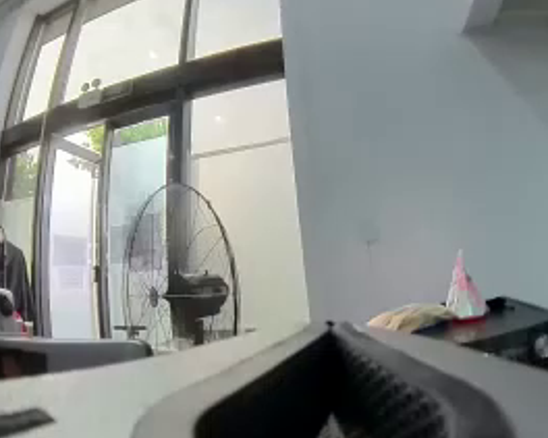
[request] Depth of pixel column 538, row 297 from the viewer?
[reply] 1264 mm
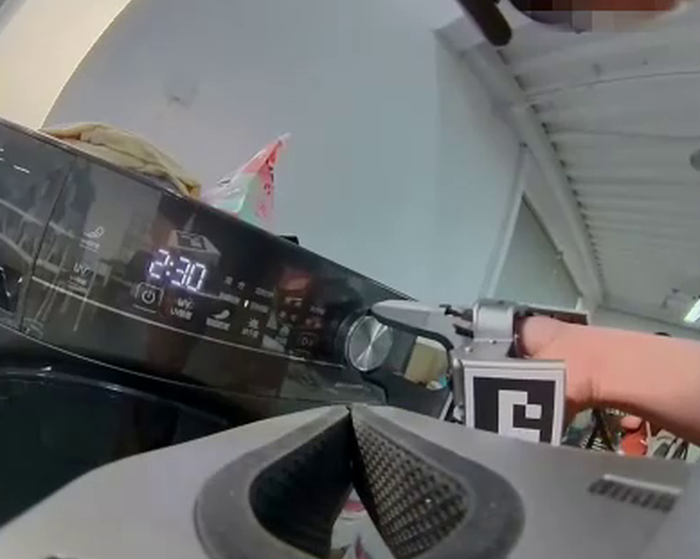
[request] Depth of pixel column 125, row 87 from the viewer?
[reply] 603 mm
